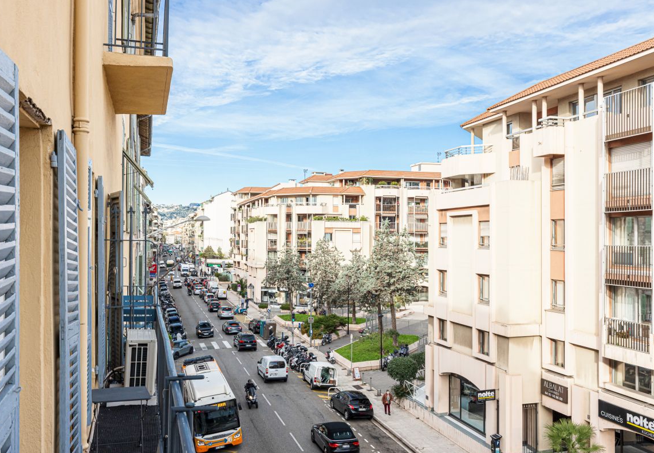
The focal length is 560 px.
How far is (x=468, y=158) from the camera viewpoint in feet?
90.2

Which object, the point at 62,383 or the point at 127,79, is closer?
the point at 62,383

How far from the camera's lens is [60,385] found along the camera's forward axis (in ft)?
13.6

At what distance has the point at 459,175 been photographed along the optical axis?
91.3 feet

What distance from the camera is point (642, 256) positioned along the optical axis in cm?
1889

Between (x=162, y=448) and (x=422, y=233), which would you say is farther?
(x=422, y=233)

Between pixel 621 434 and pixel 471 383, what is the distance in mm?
6348

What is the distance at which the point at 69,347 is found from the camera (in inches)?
172

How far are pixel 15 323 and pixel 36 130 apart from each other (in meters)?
1.80

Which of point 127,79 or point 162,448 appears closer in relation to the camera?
point 162,448

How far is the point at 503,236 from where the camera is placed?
2387cm

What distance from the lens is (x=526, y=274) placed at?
77.9 feet

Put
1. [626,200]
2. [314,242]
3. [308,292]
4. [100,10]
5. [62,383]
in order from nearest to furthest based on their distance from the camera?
[62,383], [100,10], [626,200], [308,292], [314,242]

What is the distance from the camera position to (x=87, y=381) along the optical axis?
585 centimetres

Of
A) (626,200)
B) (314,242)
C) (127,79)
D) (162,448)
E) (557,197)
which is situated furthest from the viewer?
(314,242)

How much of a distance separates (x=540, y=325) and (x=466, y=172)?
8.16 m

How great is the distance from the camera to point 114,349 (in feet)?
31.9

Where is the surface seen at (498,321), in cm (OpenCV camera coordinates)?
(731, 406, 2381)

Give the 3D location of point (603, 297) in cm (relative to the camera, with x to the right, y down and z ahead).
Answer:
(1000, 257, 2022)

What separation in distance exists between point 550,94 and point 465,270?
8657mm

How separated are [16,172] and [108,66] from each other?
5515mm

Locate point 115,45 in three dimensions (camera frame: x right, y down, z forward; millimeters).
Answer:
(-3154, -2704, 8278)

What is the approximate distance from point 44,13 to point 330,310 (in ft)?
178
